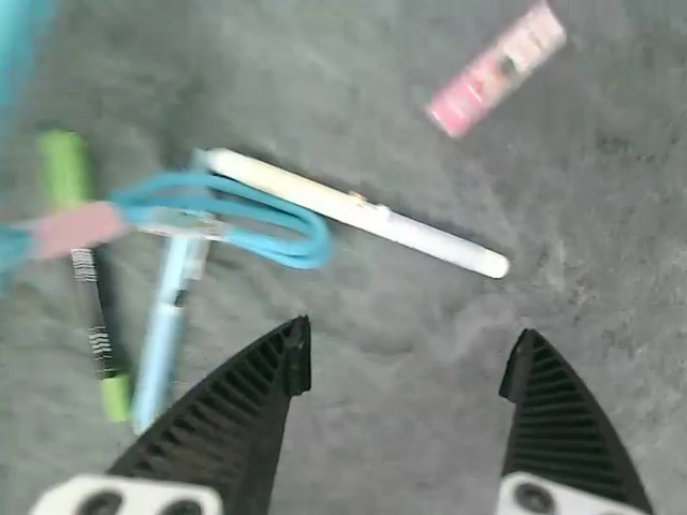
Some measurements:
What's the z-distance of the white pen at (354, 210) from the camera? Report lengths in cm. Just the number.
22
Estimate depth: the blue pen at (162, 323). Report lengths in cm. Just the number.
23
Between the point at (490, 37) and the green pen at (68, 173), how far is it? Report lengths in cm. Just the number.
19
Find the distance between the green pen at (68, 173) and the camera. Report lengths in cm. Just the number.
21
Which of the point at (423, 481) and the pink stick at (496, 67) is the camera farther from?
point at (423, 481)
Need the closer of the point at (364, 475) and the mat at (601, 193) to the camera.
mat at (601, 193)
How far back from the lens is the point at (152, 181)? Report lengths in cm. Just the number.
22
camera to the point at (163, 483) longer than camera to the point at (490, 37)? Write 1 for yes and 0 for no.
0
